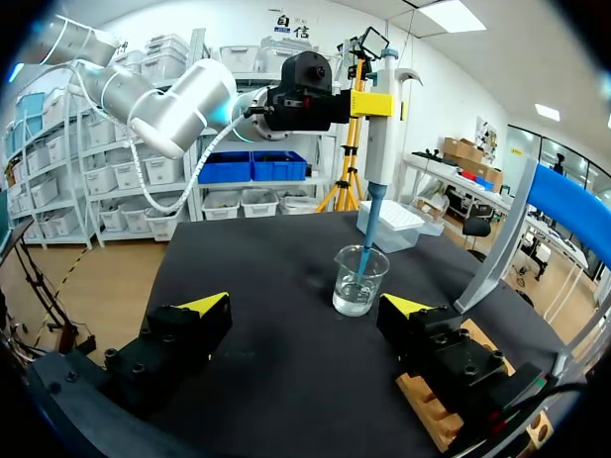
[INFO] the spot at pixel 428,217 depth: 51 cm.
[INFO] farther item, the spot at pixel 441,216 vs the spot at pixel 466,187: The spot at pixel 441,216.
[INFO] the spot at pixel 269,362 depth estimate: 20 cm.
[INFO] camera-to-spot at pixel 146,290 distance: 108 cm.
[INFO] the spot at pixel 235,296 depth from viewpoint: 28 cm.
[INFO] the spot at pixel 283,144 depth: 201 cm.
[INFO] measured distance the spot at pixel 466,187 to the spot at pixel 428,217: 146 cm.
